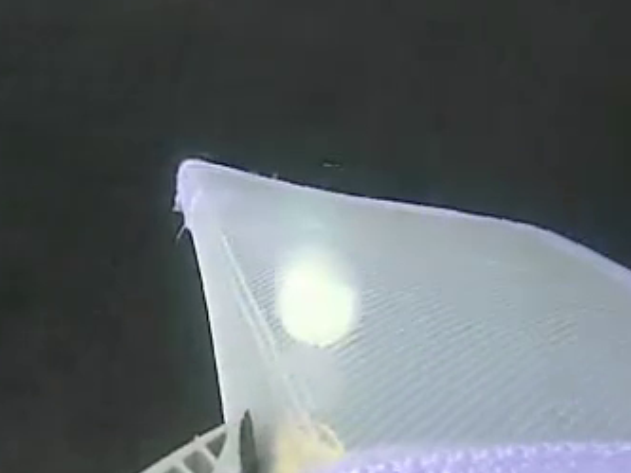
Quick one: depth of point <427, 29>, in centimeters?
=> It's roughly 33.5 centimeters from the lens.
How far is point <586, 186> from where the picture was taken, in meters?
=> It's roughly 0.328 meters from the lens.
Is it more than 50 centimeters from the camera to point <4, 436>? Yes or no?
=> no
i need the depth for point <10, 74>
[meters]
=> I'd say 0.325 meters.
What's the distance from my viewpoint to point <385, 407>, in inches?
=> Roughly 6.8 inches from the viewpoint.
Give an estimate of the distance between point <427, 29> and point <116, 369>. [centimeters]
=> 17.3 centimeters
